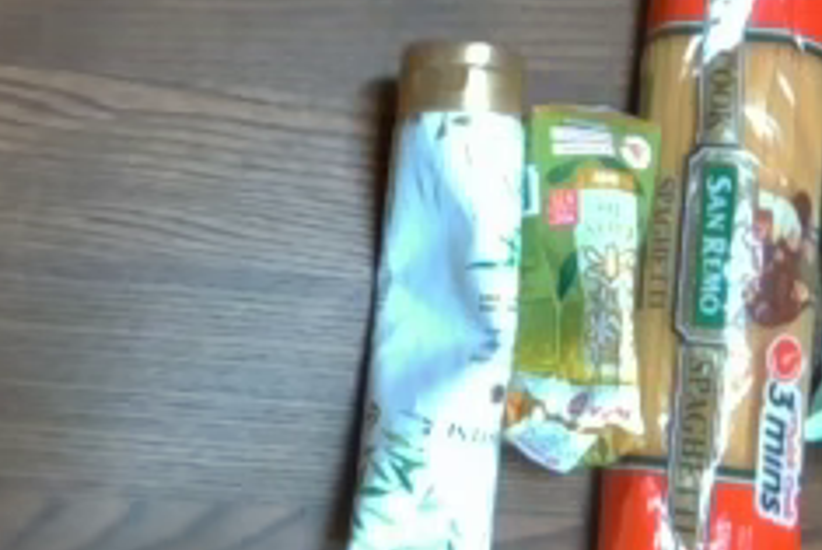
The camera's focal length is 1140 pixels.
**If this photo were placed immediately to the left of another photo, would the green packet seen at [589, 159] be closer to the join than to this photo's outer edge?
a. yes
b. no**
a

**Does moving the green packet seen at [589, 159] to the image centre require increasing its x-coordinate?
a. no
b. yes**
a

